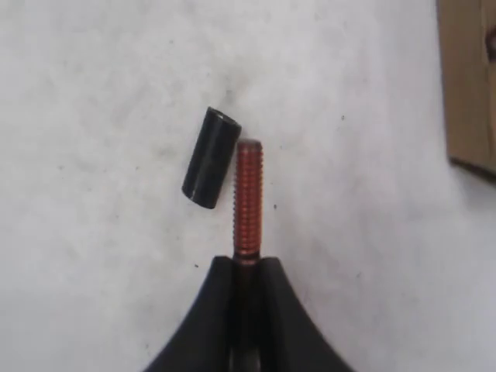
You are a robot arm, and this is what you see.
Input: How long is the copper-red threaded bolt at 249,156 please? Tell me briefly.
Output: Measured end to end, the copper-red threaded bolt at 249,156 is approximately 3.6 cm.
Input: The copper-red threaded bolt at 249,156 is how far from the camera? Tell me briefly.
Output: The z-distance from the camera to the copper-red threaded bolt at 249,156 is 11.0 cm.
